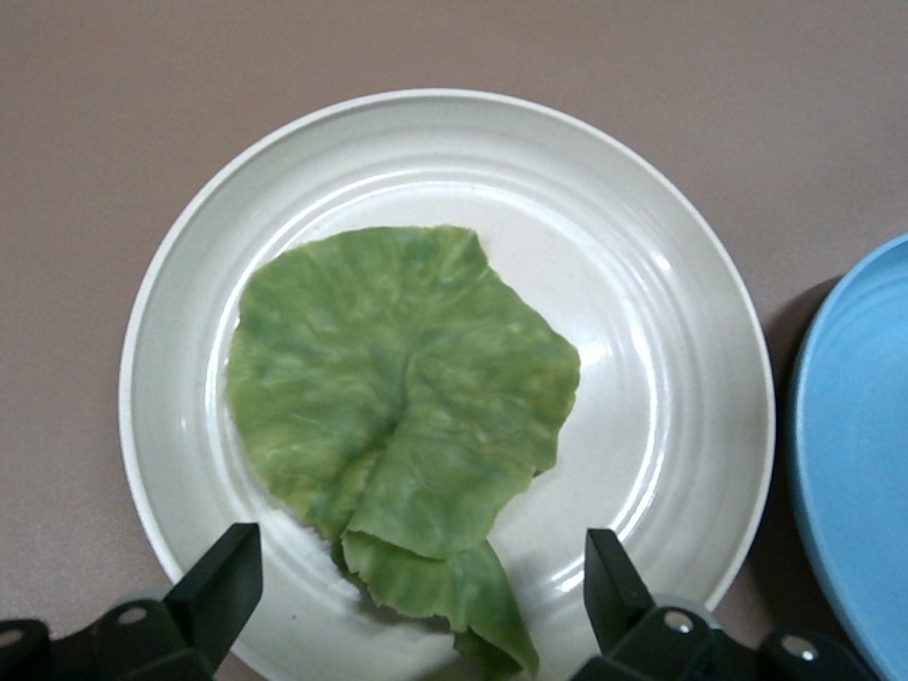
You point straight at the plate at <849, 400> after moving 0.154 meters to the right and 0.039 meters up.
Along where the gripper points, the separation between its tips and the plate at <849, 400> is 0.040 meters.
